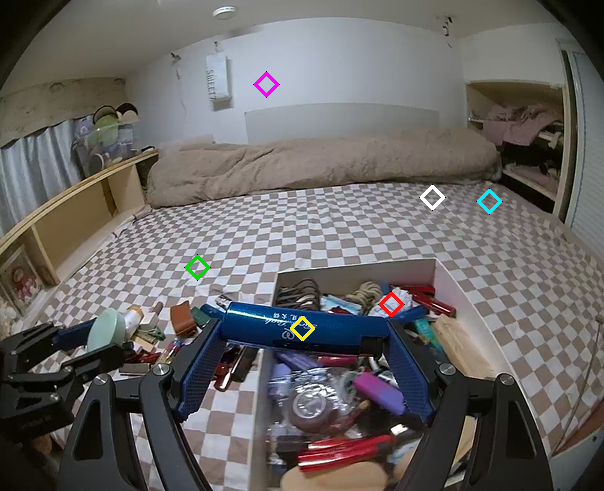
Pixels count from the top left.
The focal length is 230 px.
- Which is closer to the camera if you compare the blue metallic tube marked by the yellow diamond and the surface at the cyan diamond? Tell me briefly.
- It looks like the blue metallic tube marked by the yellow diamond is nearer.
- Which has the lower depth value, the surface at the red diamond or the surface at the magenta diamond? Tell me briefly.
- Should be the surface at the red diamond.
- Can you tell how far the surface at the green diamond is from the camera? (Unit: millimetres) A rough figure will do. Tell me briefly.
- 594 mm.
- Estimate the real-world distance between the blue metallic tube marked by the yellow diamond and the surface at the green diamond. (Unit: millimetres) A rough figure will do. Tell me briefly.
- Roughly 572 mm in a straight line.
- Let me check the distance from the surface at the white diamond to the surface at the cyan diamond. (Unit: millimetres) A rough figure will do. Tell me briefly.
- Straight line: 279 mm.
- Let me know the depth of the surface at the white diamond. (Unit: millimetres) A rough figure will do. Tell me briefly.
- Depth: 817 mm.
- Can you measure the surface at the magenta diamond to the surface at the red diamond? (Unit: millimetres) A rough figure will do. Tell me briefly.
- Just about 1285 mm.
